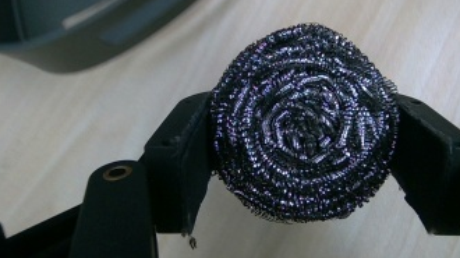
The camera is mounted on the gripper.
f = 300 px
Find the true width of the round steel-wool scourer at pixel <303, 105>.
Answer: 4.5 centimetres.
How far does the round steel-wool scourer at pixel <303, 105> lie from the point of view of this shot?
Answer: 6.9 centimetres.
